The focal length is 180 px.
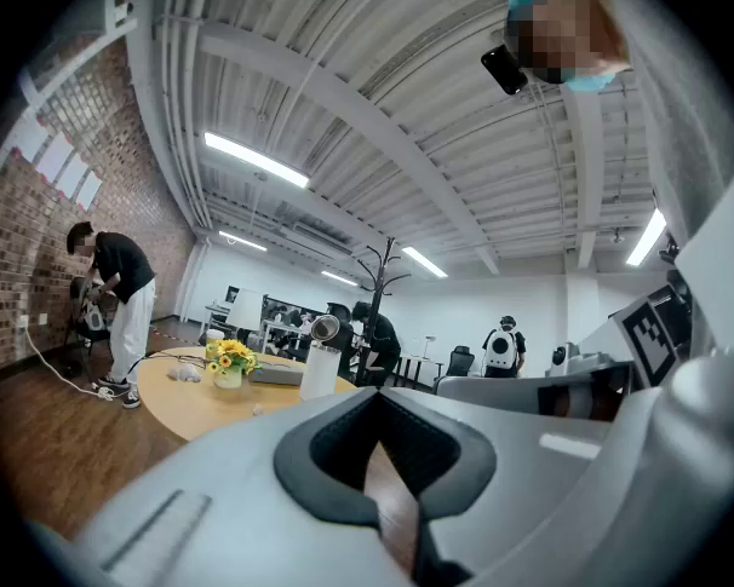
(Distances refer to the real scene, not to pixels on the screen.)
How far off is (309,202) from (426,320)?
3.447 metres

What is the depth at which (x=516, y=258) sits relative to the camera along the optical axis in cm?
300.7

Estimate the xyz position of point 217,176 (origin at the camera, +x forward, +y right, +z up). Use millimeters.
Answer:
(2418, -2656, 2090)

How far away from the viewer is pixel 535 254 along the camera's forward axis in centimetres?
266.4

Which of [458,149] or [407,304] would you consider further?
[407,304]

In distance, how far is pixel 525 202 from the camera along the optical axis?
5.759 ft

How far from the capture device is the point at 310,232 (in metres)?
3.556

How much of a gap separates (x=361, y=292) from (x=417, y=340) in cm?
221.0

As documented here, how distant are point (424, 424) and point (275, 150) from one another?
297.1 cm

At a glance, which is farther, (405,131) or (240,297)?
(405,131)

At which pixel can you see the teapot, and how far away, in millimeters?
(327, 329), 802 millimeters

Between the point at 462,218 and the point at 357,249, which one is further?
the point at 357,249

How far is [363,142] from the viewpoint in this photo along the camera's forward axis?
5.535 feet

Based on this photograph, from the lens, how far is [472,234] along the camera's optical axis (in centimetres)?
246.1

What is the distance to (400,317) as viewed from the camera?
4730 mm

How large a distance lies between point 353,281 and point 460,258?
2.984 metres

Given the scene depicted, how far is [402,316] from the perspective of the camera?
4.685 meters

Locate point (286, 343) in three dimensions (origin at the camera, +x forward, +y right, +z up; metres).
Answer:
(4.002, -1.877, -1.150)
